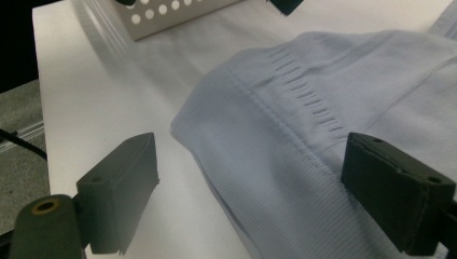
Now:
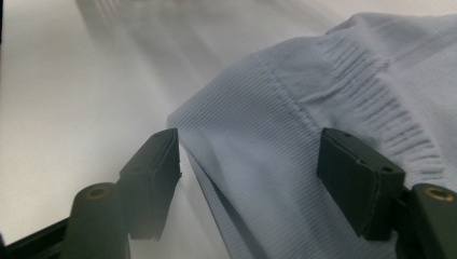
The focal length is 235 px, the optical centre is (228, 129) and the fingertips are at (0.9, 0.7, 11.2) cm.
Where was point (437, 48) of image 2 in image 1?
[361, 54]
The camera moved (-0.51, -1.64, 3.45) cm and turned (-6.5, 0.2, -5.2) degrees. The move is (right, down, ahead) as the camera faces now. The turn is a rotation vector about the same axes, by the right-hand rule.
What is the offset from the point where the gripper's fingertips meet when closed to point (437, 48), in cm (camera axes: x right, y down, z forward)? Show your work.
Same point in image 1: (361, 54)
Lens distortion: small
With the camera's turn undone = (361, 54) rotated by (6.5, -0.2, 5.2) degrees = (373, 37)
Shift in x = 373 − 437 = -64 px
Pixels from centre = 373 − 228 = 145 px
Depth = (focal length × move right − pixels from centre × move ahead) / shift = (235 × (-0.51) − 145 × 3.45) / (-64) = (-119.85 − 500.25) / (-64) = -620.1 / (-64) = 9.7 cm
Right of the camera = (x − centre x) × depth / focal length = (437 − 228) × 9.7 / 235 = 8.6 cm
Down from the camera = (y − centre y) × depth / focal length = (48 − 129) × 9.7 / 235 = -3.3 cm
From the fingertips = (right, down, depth) − fingertips = (8.6, -3.3, 9.7) − (0.9, 0.7, 11.2) = (7.7, -4.0, -1.5) cm
Between the fingers? no
